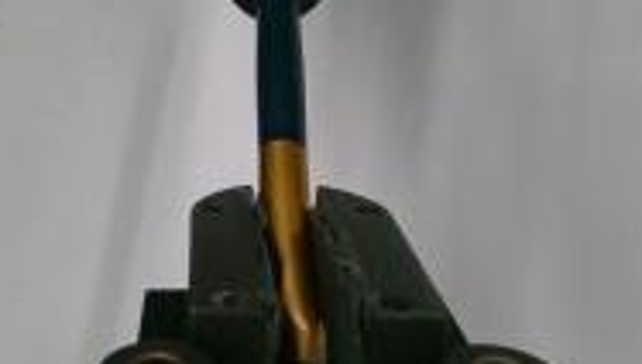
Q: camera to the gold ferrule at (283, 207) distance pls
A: About 9.9 centimetres.
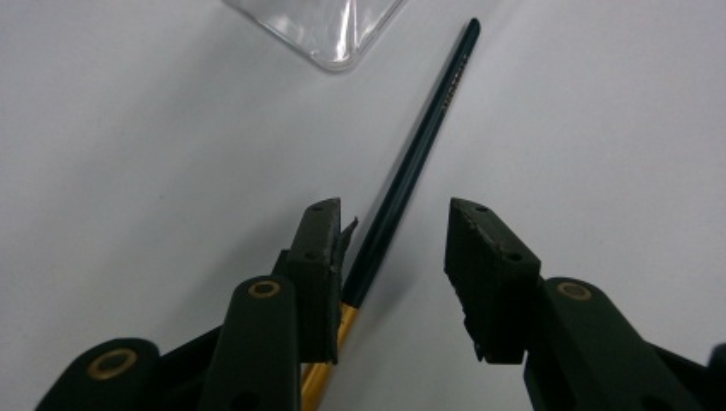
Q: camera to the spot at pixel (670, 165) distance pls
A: About 13.4 centimetres.
